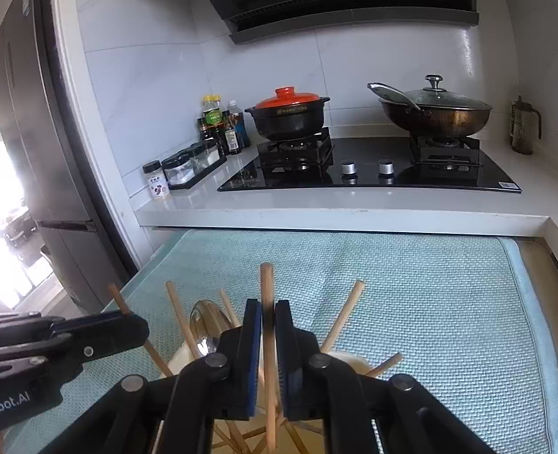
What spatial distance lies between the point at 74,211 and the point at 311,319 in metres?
0.889

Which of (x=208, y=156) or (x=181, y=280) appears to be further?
(x=208, y=156)

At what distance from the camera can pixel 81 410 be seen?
251 mm

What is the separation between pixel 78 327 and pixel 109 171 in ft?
2.193

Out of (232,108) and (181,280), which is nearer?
(181,280)

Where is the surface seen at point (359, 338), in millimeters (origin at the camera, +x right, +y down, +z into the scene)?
(106, 144, 323)

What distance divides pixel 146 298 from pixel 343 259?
0.376 meters

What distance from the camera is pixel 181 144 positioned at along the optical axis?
2.957 feet

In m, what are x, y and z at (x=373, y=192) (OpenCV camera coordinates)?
(0.196, -0.071, 0.533)

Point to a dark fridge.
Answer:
(32, 114)

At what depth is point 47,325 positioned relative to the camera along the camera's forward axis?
0.101 meters

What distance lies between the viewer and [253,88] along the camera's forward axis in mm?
986

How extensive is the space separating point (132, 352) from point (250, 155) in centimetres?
77.2

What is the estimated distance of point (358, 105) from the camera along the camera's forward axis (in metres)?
0.902

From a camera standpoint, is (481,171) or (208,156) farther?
(208,156)

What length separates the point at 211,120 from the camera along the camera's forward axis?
0.956 metres

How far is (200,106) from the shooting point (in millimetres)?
985

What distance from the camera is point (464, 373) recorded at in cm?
23.4
